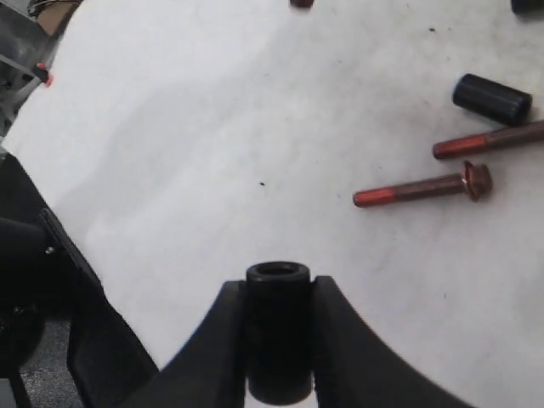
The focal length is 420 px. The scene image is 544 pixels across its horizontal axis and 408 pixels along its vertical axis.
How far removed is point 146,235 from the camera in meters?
0.367

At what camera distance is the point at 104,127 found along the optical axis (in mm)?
469

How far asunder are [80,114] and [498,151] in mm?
467

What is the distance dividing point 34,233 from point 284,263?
0.397 meters

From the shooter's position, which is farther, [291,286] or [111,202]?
[111,202]

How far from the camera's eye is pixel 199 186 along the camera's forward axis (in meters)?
0.346

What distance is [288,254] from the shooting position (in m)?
0.274

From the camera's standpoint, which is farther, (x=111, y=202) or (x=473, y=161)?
(x=111, y=202)

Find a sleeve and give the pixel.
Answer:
(278, 341)

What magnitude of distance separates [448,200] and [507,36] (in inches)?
3.81

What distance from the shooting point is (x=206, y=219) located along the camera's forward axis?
1.080 feet

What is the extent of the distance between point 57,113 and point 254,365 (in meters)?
0.546

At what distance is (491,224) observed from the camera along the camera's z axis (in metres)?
0.209

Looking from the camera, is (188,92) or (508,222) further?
(188,92)

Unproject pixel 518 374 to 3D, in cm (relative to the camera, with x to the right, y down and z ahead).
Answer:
(10.7, 8.3, 18.4)

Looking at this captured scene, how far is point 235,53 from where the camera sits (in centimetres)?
37.1

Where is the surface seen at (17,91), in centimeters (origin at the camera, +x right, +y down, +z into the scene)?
(-171.5, -63.1, 279.8)

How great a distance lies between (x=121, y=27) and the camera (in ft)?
1.704
